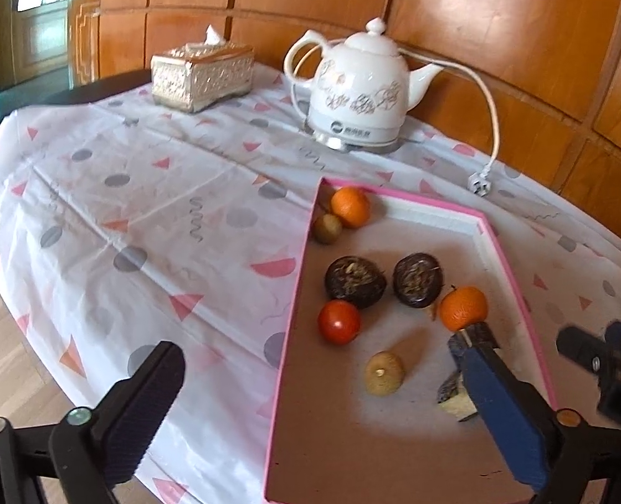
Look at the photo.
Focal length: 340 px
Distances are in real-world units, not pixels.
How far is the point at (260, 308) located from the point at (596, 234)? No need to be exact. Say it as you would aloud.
fifty-four centimetres
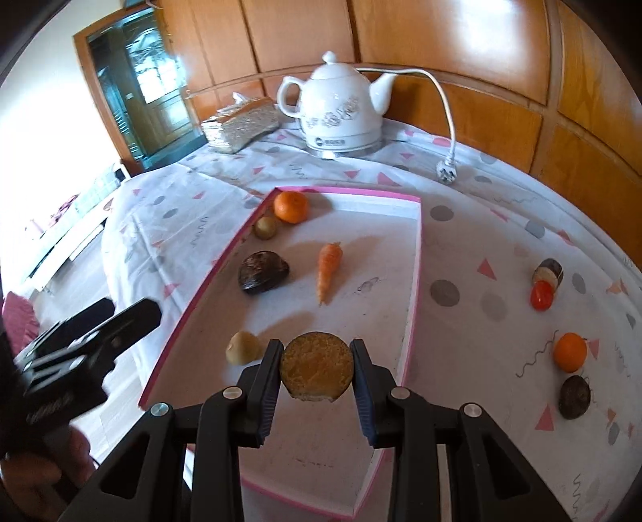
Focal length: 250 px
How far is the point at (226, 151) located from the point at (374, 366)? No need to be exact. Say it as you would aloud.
sixty centimetres
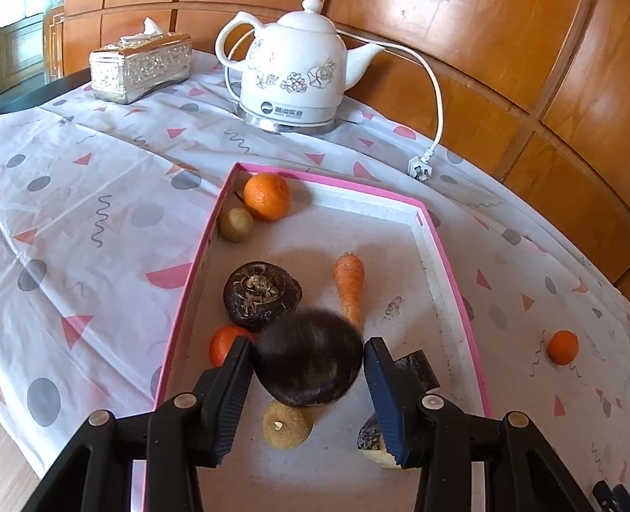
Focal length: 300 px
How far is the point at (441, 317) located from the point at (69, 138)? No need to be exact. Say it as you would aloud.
forty-eight centimetres
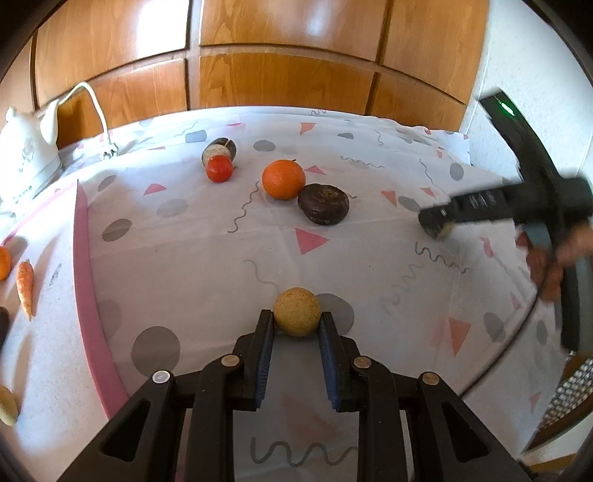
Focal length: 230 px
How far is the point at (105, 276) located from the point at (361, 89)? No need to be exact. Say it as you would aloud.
fifty-four centimetres
